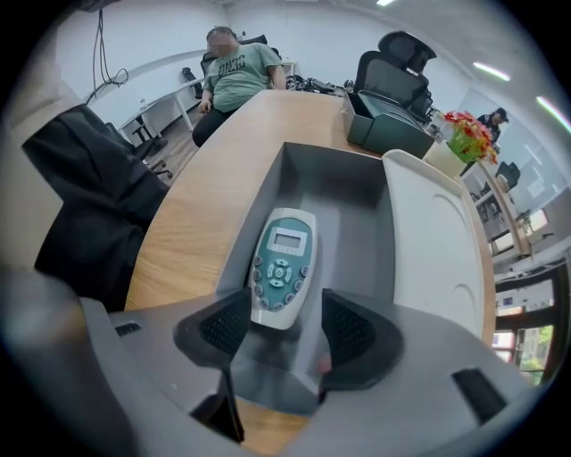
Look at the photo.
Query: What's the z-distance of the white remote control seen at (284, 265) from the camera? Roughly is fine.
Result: About 12 cm
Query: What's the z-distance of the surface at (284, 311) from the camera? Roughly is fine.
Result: About 10 cm
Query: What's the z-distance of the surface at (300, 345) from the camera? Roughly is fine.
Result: About 10 cm
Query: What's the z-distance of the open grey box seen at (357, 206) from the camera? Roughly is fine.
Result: About 16 cm
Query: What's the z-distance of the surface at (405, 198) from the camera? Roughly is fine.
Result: About 10 cm
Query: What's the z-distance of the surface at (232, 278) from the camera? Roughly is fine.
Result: About 11 cm
